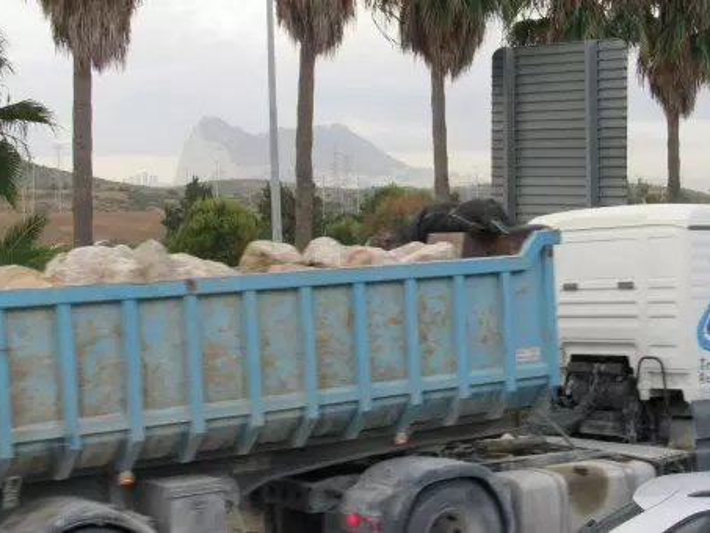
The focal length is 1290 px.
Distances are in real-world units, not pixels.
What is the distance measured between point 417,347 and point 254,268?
3.84ft

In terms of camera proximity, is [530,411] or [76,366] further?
[530,411]

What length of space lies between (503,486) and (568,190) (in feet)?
26.3

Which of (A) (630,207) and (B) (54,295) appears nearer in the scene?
(B) (54,295)

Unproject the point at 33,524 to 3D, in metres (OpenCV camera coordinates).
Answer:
(-1.71, 1.37, 6.88)

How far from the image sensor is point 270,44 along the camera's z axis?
21.7 m

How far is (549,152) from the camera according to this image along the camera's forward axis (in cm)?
1586

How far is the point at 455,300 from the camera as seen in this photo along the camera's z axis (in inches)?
329

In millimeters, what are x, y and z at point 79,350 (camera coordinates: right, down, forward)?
(-1483, 451, 6949)

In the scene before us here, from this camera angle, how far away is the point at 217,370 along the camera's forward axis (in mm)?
7432

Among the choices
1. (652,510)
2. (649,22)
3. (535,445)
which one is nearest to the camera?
(652,510)

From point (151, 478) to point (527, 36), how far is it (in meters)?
17.8

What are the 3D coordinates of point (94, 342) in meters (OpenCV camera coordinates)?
(-1.41, 0.41, 7.01)

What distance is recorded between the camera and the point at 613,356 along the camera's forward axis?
431 inches

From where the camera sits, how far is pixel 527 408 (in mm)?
9167

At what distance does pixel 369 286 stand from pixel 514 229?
5.00ft

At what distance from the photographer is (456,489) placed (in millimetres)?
8345

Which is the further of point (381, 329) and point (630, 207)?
point (630, 207)

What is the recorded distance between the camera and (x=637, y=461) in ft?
32.1

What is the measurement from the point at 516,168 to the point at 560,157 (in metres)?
0.82

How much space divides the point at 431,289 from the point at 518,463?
1714 millimetres

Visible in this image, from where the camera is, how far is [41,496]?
7245mm

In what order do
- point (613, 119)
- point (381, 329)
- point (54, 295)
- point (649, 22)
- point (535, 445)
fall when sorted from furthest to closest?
point (649, 22) → point (613, 119) → point (535, 445) → point (381, 329) → point (54, 295)
